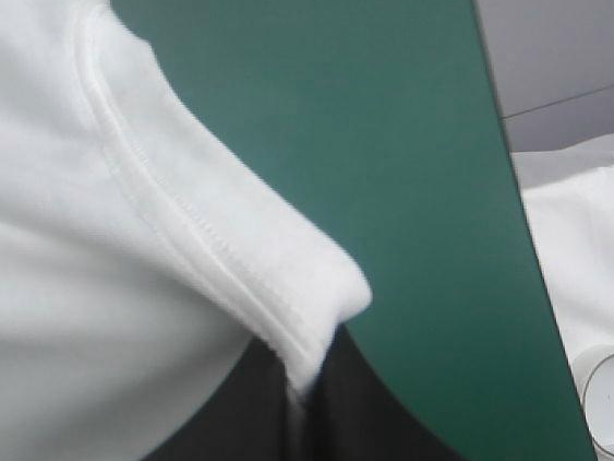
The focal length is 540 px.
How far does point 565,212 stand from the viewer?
1.430ft

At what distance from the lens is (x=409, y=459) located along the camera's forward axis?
0.069m

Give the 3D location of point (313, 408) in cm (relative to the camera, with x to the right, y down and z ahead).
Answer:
(0.1, 3.3, 10.2)

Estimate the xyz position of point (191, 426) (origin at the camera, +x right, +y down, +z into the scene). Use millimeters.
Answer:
(-16, 27, 77)

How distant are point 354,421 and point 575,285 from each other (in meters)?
0.411

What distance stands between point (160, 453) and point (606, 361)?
0.451m

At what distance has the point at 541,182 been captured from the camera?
0.439m

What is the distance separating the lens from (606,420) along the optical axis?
42.9cm

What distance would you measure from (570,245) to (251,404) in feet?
1.359

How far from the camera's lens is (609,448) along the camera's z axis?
42.2 cm

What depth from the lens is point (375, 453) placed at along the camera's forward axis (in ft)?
0.231

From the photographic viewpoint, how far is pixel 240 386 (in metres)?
0.088

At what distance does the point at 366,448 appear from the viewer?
0.237ft

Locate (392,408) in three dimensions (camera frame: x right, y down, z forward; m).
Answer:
(0.013, 0.027, 0.083)

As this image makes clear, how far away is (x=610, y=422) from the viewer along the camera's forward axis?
1.409 feet
